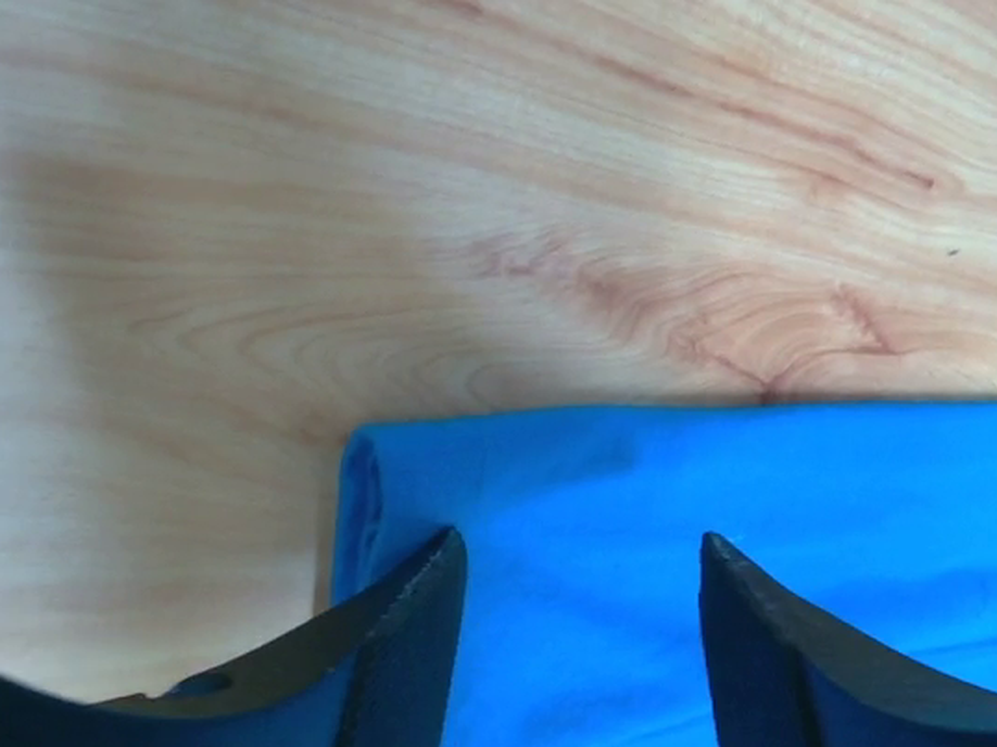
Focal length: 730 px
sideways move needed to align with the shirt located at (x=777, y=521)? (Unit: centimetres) 5.5 right
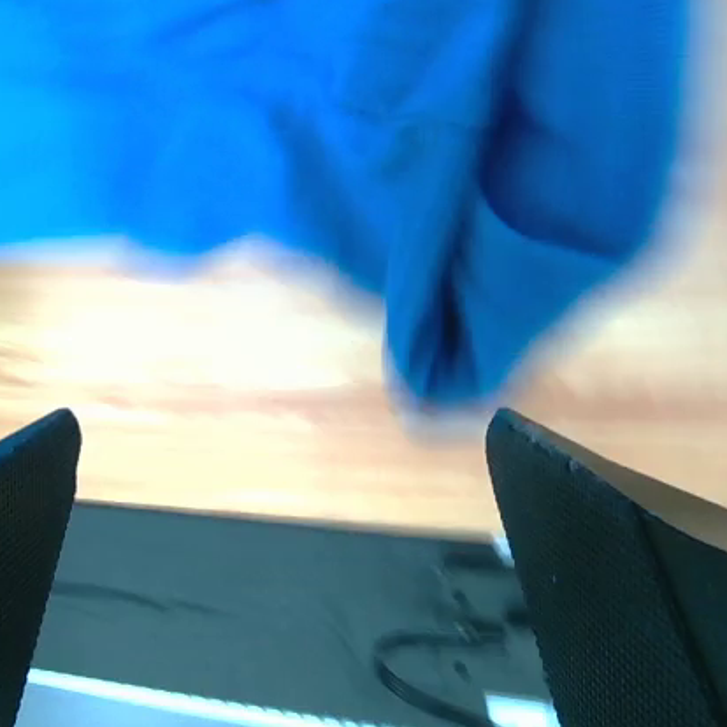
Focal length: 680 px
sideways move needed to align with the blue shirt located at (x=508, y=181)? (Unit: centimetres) 8.6 right
